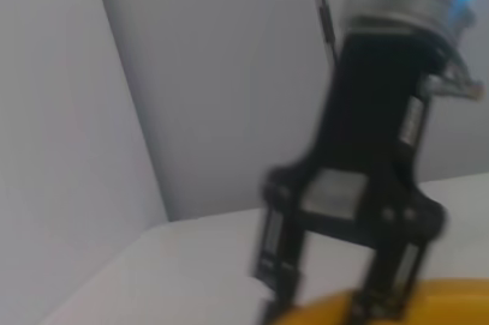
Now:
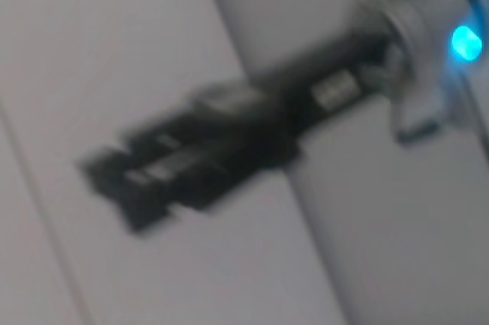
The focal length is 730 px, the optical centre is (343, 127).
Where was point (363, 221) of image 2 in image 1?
[200, 90]
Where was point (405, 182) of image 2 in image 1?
[248, 56]
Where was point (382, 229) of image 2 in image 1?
[220, 101]
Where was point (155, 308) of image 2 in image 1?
out of view
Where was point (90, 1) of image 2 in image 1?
out of view
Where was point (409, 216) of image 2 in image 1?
[248, 90]
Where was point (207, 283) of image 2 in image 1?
[26, 135]
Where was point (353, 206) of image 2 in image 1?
[192, 75]
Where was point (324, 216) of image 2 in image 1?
[160, 81]
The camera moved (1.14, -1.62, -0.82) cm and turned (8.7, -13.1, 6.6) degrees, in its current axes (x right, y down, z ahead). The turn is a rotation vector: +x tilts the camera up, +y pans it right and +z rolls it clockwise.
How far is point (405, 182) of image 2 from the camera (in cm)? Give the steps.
Same point in image 1: (248, 56)
Lens distortion: small
Without the rotation = (248, 56) rotated by (-8.7, 13.1, -6.6) degrees = (415, 169)
Parallax in y = 169 - 182 = -13 px
Pixels from centre = 169 - 127 = 42 px
Depth = (focal length × move down - pixels from centre × move ahead) / parallax = (730 × (-1.62) - 42 × (-0.82)) / (-13) = (-1182.6 - (-34.44)) / (-13) = -1148.16 / (-13) = 88.3 cm
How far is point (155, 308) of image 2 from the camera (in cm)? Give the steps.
Same point in image 1: out of view, so can't triangulate
Depth ≈ 65.8 cm
